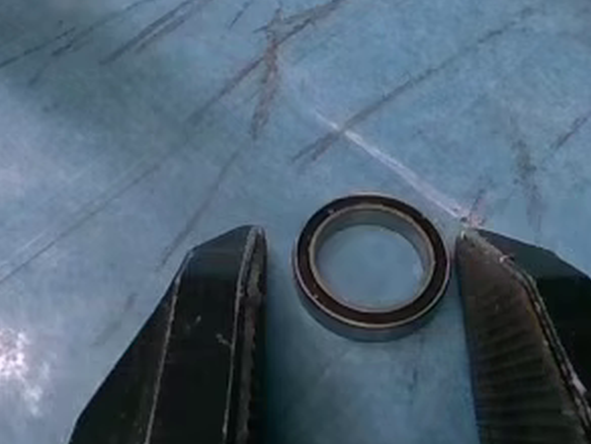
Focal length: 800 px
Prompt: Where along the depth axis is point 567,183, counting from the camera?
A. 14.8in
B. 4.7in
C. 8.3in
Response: B.

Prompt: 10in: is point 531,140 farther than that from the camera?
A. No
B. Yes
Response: A.

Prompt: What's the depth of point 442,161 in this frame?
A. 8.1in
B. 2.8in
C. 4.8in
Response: C.

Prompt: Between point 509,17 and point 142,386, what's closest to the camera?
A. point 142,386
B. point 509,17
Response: A.

